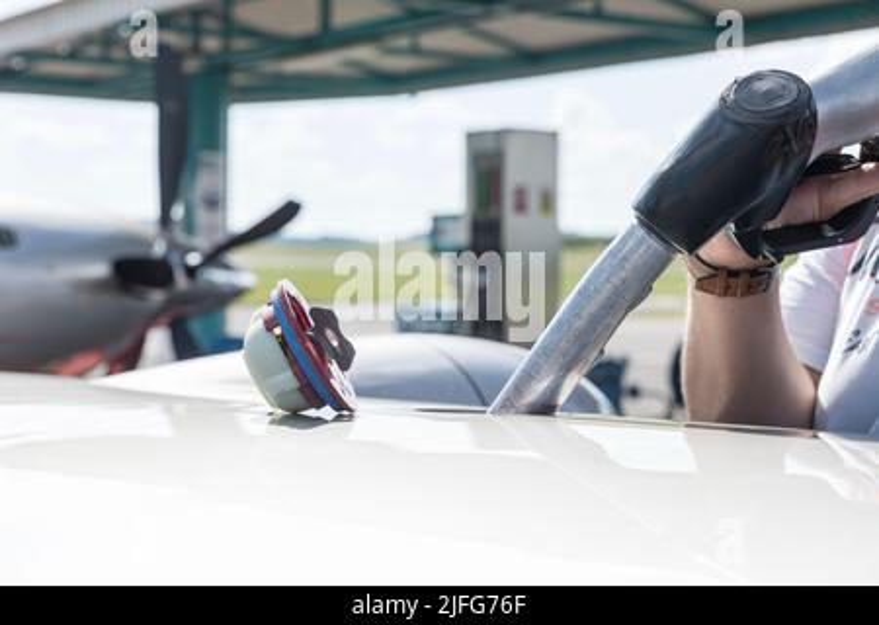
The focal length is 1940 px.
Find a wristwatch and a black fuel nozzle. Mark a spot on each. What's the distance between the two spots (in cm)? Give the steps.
Wristwatch: pixel (731, 280), depth ≈ 146.2 cm
Black fuel nozzle: pixel (735, 165), depth ≈ 123.2 cm
Offset across the image ≈ 7.7 cm
Depth offset = 146.2 − 123.2 = 23.0 cm
Straight-line distance = √(offset across the image² + depth offset²) = √(7.7² + 23.0²) = 24.3 cm
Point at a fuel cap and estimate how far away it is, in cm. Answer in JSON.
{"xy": [299, 354], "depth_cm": 136.2}
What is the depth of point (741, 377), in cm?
151.7
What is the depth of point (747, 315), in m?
1.50
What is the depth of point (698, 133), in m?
1.24
